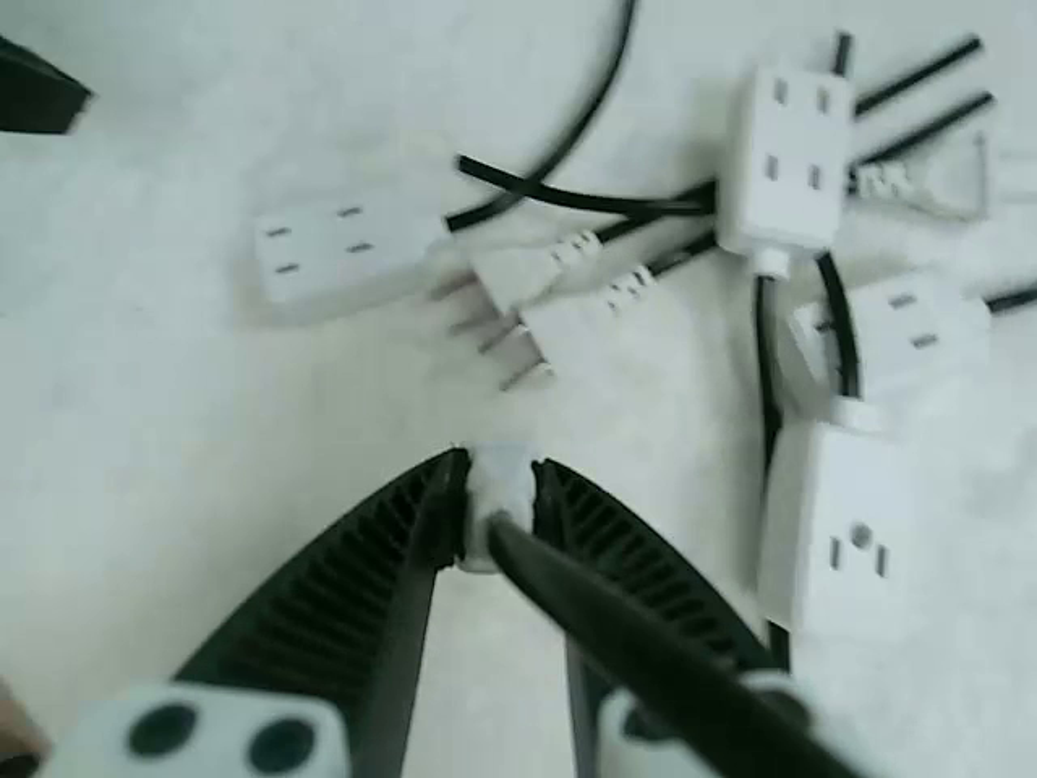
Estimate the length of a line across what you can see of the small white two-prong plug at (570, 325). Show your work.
Physical span ≈ 2.6 cm
Edge pixels: (560, 295), (587, 375)
Span in the image = √((587 − 560)² + (375 − 295)²) = 84 px
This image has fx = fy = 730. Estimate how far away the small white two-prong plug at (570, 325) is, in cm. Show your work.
Depth = focal length × physical span / span in the image = 730 × 2.6 / 84 = 22.6 cm
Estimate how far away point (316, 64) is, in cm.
27.0
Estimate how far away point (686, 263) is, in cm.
22.9
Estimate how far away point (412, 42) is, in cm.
26.8
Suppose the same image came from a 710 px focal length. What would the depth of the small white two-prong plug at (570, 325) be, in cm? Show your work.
Depth = focal length × physical span / span in the image = 710 × 2.6 / 84 = 22.0 cm
